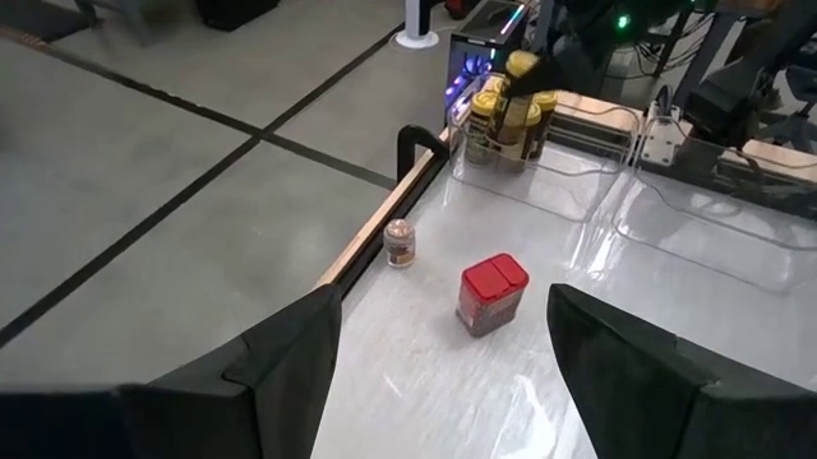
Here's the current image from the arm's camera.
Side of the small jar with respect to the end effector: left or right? For the small jar, it's left.
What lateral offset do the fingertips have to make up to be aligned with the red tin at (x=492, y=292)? About 7.4 centimeters to the right, I think.
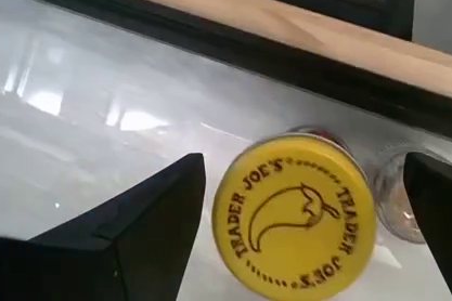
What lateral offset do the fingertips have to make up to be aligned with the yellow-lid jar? About 0.4 centimeters to the left, I think.
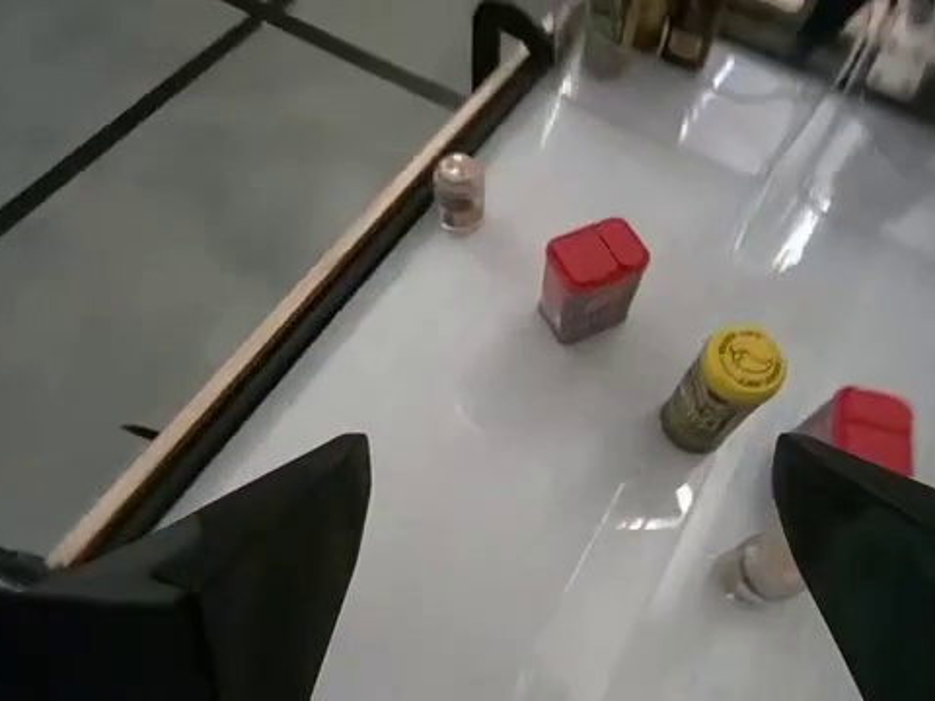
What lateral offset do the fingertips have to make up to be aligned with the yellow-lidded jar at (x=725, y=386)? About 11.0 centimeters to the right, I think.
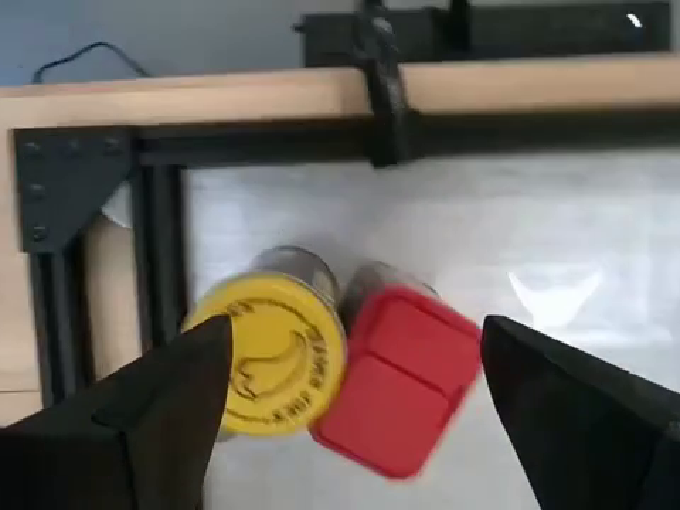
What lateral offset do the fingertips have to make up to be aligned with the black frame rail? About 9.1 centimeters to the left, I think.
